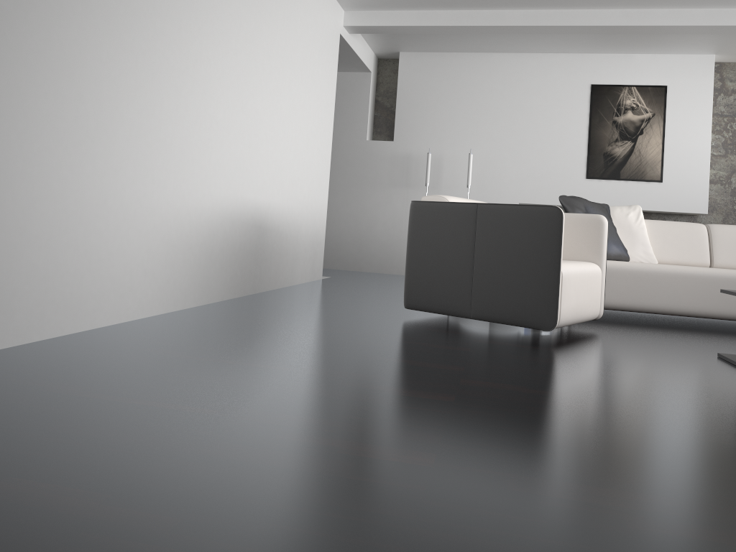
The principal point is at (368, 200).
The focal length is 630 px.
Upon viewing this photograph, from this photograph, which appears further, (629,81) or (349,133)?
(349,133)

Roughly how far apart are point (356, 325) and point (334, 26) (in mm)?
3319

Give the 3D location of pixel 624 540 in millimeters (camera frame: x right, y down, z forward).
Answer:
(423, 560, 1042)

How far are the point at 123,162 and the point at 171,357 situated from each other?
3.14ft

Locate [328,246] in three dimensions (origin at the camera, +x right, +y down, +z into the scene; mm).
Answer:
(-445, 532, 7190)

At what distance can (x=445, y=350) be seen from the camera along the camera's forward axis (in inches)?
104

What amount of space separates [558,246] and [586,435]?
156cm

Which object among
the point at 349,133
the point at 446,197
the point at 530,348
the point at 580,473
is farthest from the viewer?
the point at 349,133

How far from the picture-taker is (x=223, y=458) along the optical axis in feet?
4.17

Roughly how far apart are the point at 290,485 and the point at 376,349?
139 centimetres

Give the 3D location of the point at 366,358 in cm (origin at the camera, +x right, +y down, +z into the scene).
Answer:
(0, 59, 236)

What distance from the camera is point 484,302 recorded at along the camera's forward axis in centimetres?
327

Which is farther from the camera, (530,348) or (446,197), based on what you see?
(446,197)

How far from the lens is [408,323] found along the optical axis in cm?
333

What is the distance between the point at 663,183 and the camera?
6.48 meters

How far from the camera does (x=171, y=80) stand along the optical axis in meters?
3.03

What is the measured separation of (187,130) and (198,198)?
1.23 ft

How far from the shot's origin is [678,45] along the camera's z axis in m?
6.24

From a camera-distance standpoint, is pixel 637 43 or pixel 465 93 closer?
pixel 637 43

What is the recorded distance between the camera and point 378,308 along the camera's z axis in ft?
12.7

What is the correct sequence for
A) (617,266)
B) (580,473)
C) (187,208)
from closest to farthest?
(580,473)
(187,208)
(617,266)

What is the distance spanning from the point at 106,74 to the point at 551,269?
2.18m

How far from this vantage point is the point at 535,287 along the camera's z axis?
3112mm
